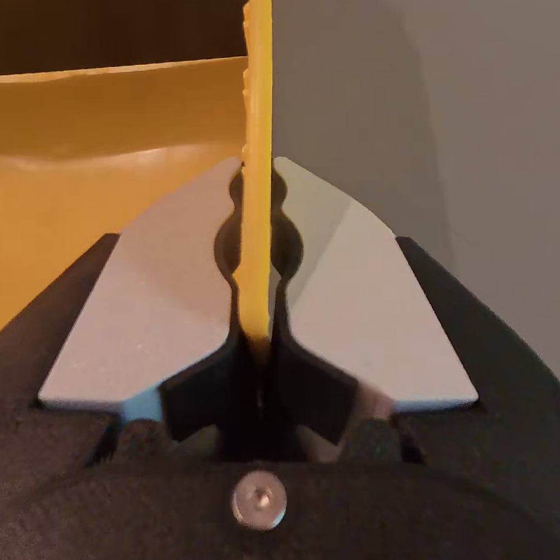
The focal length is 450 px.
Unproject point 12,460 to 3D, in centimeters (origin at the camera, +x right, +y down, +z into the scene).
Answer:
(-3.4, 2.2, 6.1)

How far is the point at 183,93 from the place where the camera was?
201 mm

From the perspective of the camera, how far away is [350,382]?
0.235 ft

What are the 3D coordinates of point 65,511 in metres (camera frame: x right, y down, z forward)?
(-0.024, 0.024, 0.054)

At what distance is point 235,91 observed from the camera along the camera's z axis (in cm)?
19.8

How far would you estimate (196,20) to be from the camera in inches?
6.65

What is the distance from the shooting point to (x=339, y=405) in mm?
74

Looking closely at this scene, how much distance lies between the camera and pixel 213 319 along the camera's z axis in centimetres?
7.9

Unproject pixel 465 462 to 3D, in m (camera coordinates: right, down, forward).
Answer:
(0.023, 0.022, 0.064)

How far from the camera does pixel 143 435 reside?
0.06 meters

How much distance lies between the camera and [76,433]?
0.06 meters

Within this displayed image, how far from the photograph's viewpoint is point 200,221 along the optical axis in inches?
3.83
